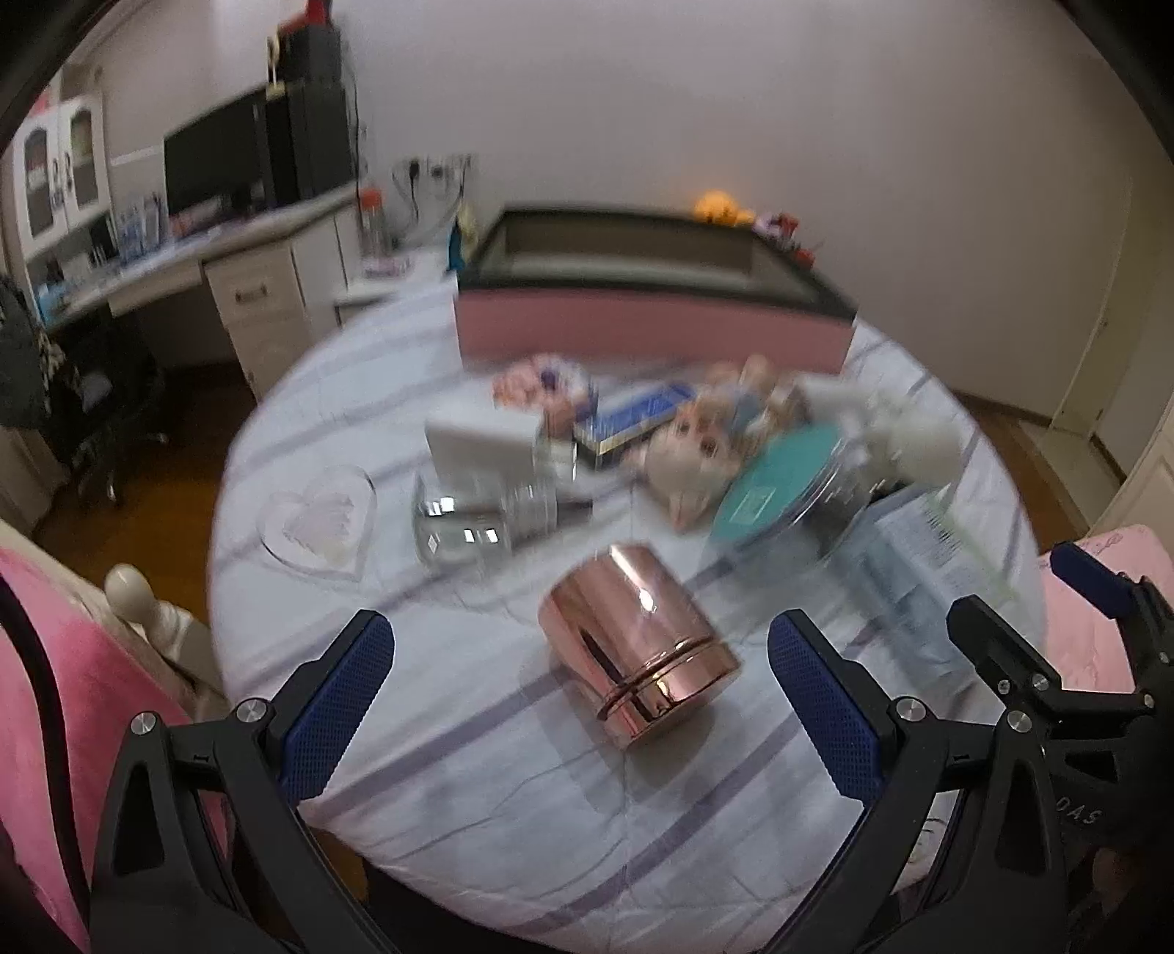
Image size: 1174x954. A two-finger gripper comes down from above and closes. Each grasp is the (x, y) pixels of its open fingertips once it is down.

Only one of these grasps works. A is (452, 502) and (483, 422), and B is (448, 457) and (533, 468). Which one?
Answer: A

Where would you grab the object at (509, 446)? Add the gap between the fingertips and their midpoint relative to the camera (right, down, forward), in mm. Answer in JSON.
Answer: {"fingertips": [[405, 449], [587, 478]], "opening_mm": 85, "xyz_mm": [-38, -9, 194]}

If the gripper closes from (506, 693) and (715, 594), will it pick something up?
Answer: Yes

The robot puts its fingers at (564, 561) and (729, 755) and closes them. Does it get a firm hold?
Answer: Yes

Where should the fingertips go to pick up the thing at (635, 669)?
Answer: [[561, 763], [672, 567]]

